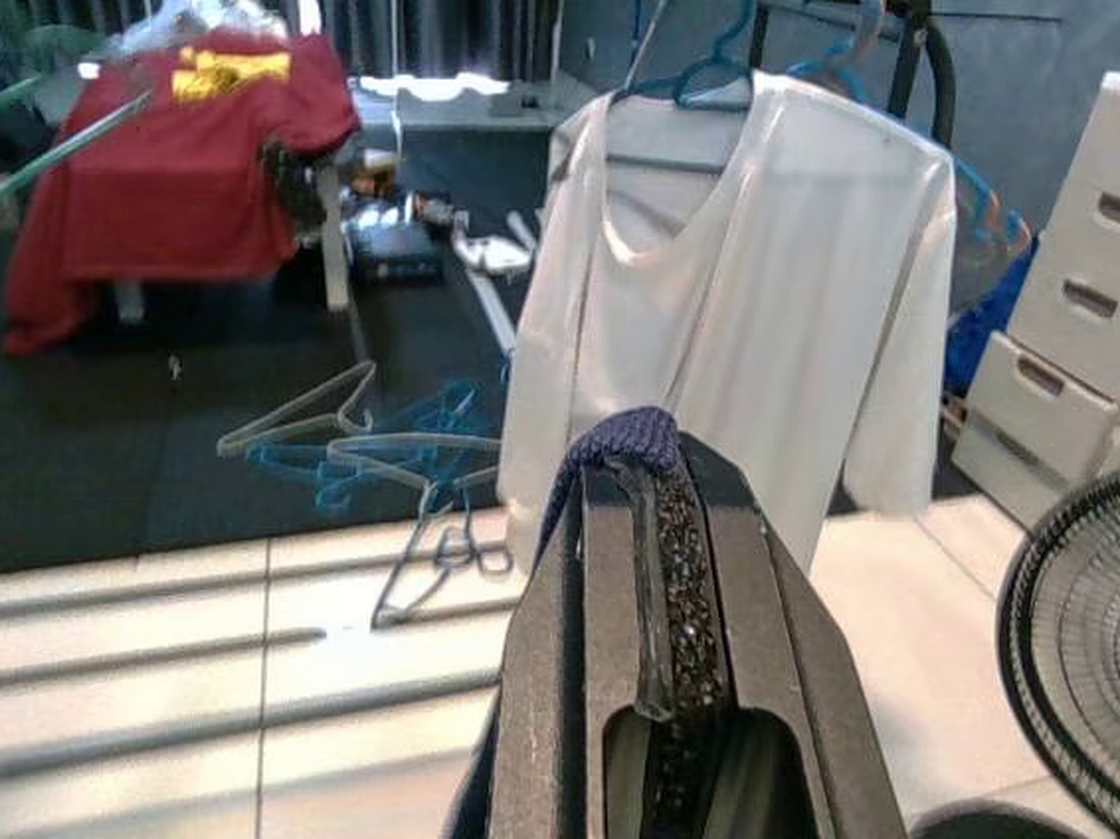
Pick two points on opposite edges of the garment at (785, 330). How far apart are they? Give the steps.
Real span ~ 33.4 cm
Endpoints: (526, 308), (942, 344)
Span in the image = sqrt((942 - 526)**2 + (344 - 308)**2) = 418 px
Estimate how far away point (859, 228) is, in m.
0.509
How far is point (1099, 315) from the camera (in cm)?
117.4
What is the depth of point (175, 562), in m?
1.130
